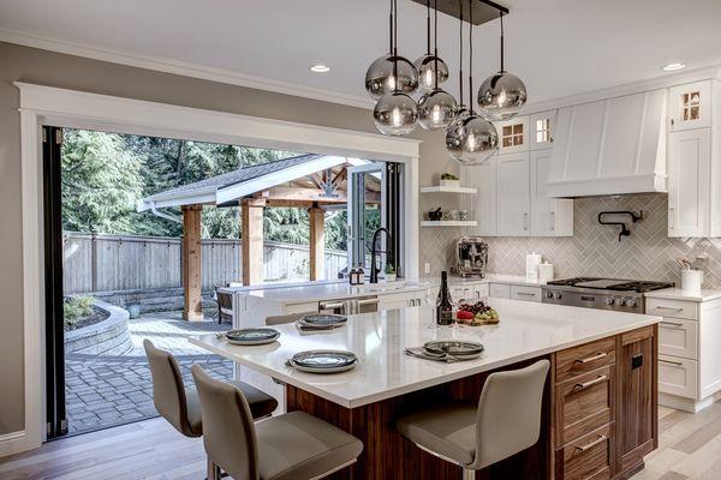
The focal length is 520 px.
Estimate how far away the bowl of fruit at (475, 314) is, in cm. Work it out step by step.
Endpoints: (455, 315), (497, 313)
True size: about 23.2 cm
Size in the image = sqrt((497 - 455)^2 + (315 - 313)^2) = 42 px
Distance from the camera = focal length * true size / size in the image = 520 * 23.2 / 42 = 287.2 cm
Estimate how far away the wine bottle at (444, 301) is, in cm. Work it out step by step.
Endpoints: (443, 270), (444, 325)
True size: about 30.3 cm
Size in the image = sqrt((444 - 443)^2 + (325 - 270)^2) = 55 px
Distance from the camera = focal length * true size / size in the image = 520 * 30.3 / 55 = 286.5 cm
